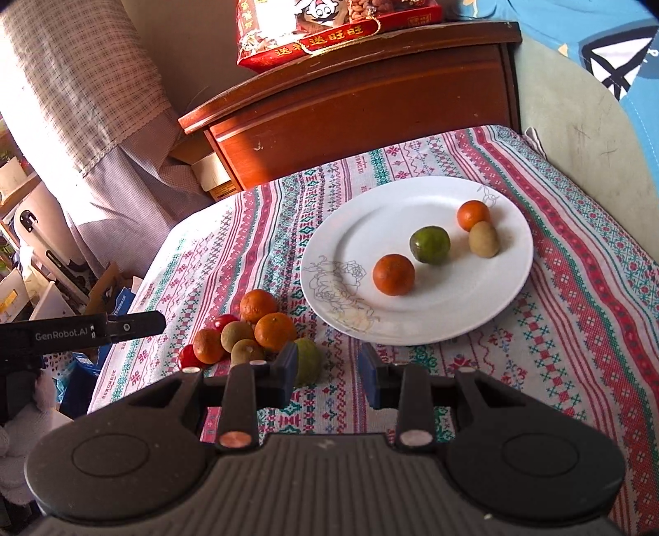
What's the 3D distance pixel column 371, row 325 to the white plate at column 354, row 231? No need to be exact.
Answer: 12 centimeters
Measure how far the brownish-green fruit at column 484, row 239 and the green fruit at column 309, row 361 are from each other. No need to be exact.
Answer: 15 centimeters
In this picture, how far from the camera is the brownish-green fruit at column 484, row 239? No need to be exact.
Answer: 21 centimeters
What is the distance between the camera and the white plate at column 354, row 231? No need to be exact.
Answer: 30 centimeters
